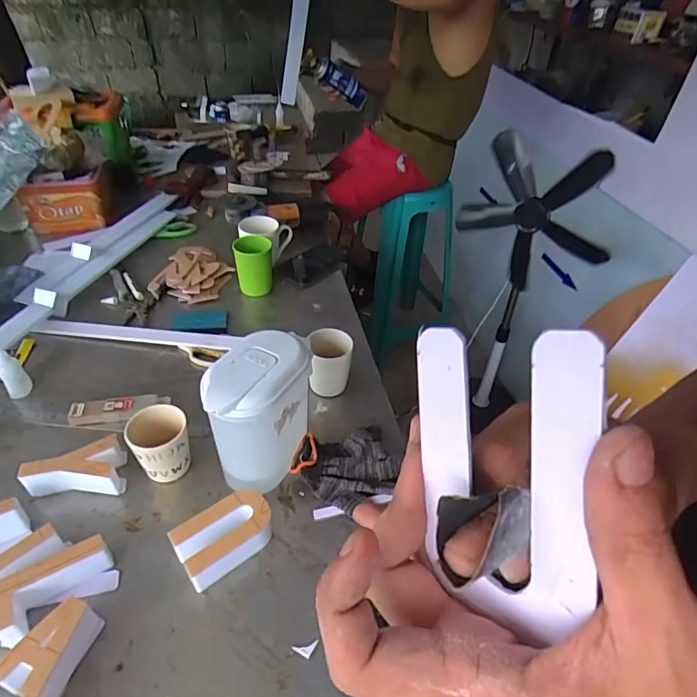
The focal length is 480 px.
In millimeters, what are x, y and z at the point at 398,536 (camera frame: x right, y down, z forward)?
(19, 71, 179)

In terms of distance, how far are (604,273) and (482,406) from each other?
66.3 centimetres

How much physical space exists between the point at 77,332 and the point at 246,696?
0.689 m

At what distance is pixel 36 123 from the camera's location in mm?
1309

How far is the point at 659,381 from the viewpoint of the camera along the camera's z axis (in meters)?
1.017

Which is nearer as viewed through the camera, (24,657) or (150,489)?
(24,657)

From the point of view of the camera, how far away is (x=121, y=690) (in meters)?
0.470

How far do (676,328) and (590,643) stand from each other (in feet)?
3.493

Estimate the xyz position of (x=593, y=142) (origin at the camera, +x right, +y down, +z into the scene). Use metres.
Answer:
(0.815, -0.685, 1.591)

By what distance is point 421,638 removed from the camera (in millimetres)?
152

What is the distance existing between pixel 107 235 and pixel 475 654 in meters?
1.224

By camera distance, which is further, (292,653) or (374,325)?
(374,325)

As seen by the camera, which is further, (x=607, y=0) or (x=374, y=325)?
(x=374, y=325)

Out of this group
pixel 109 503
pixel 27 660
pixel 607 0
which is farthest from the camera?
pixel 607 0

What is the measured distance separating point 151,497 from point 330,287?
0.581 m

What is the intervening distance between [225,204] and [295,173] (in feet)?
1.267

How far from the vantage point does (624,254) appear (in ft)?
5.623

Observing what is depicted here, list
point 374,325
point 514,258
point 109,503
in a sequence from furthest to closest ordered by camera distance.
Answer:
1. point 374,325
2. point 514,258
3. point 109,503

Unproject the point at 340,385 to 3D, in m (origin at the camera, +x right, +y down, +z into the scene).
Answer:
(-0.013, 0.060, 0.775)

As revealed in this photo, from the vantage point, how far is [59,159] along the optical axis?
1.164 meters

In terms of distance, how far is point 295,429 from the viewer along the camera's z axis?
2.156 feet

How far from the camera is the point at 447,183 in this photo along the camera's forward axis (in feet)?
5.637

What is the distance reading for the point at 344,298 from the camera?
1.042 m
